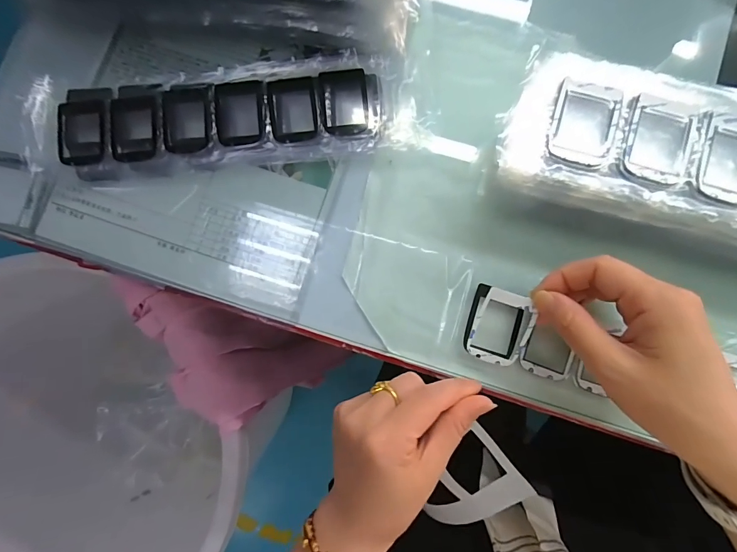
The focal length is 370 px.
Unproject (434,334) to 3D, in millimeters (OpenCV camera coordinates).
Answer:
(47, 43, 266)

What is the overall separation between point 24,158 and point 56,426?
0.587 meters

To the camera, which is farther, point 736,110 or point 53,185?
point 53,185

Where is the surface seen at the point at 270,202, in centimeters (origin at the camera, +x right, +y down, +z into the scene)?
(-7.6, -5.7, 28.5)

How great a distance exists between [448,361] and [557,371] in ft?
0.248

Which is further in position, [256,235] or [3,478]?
[3,478]

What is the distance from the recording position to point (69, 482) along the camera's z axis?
0.675 meters

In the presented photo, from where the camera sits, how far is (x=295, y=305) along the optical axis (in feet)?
0.911

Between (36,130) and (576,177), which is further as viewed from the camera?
(36,130)

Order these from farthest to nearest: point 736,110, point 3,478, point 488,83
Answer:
point 3,478 → point 488,83 → point 736,110

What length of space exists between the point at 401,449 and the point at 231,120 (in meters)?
0.264

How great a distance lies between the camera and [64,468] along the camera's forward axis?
67.0 cm

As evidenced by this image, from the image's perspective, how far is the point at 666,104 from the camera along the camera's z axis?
0.217 metres

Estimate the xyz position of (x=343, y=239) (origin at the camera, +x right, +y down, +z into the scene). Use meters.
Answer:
(-0.019, -0.028, 0.281)

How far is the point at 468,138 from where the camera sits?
27.9cm

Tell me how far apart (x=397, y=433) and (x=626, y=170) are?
0.657 feet

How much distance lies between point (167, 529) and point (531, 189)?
3.131 ft

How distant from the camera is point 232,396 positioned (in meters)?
0.450

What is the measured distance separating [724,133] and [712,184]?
31mm

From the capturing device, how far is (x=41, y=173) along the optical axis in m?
0.292

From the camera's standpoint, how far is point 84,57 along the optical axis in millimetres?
310

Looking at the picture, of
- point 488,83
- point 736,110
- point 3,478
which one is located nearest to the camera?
point 736,110

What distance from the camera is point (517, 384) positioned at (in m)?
0.263
